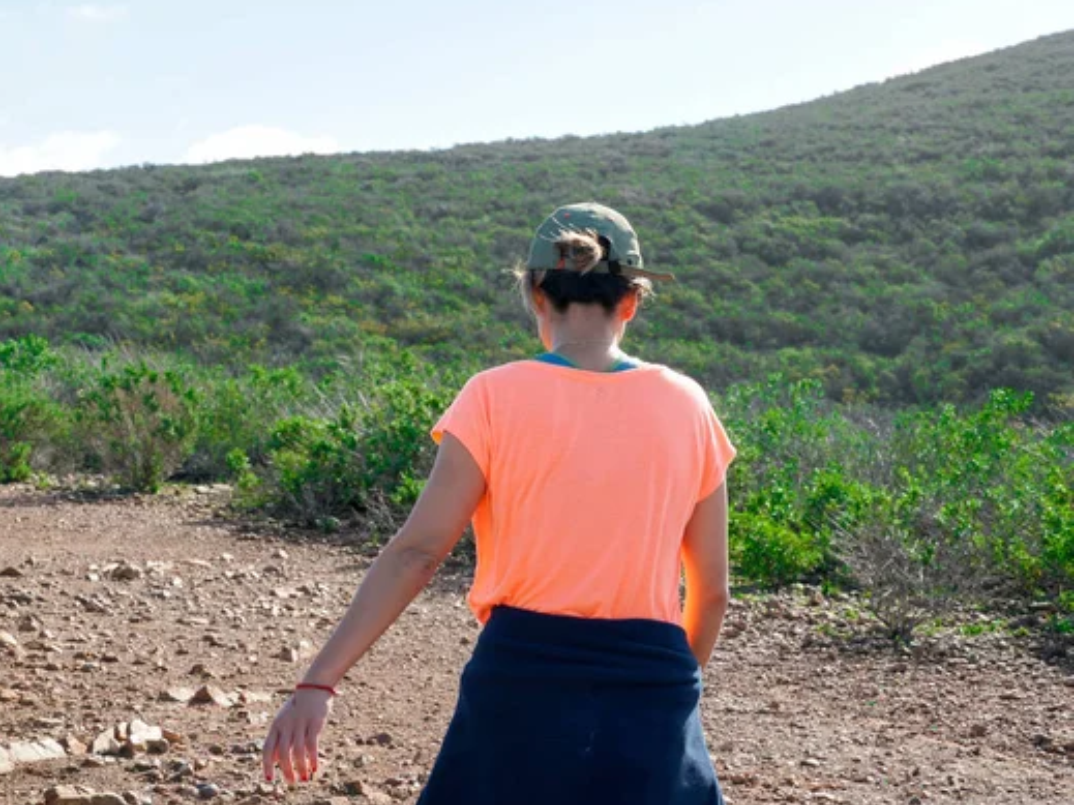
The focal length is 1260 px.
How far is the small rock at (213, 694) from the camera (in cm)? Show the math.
Edges: (190, 698), (236, 702)
Physical size ~ 15.3 cm
Apparent size = sqrt((236 - 190)**2 + (702 - 698)**2) = 46 px
Distance = focal length * physical size / apparent size = 1260 * 15.3 / 46 = 419.1 cm
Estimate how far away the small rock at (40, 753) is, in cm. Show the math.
Edges: (8, 754), (64, 748)
Physical size ~ 15.3 cm
Apparent size = sqrt((64 - 8)**2 + (754 - 748)**2) = 56 px
Distance = focal length * physical size / apparent size = 1260 * 15.3 / 56 = 344.2 cm
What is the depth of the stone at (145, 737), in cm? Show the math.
Edges: (127, 741), (169, 741)
Physical size ~ 12.2 cm
Apparent size = 169 - 127 = 42 px
Distance = focal length * physical size / apparent size = 1260 * 12.2 / 42 = 366.0 cm
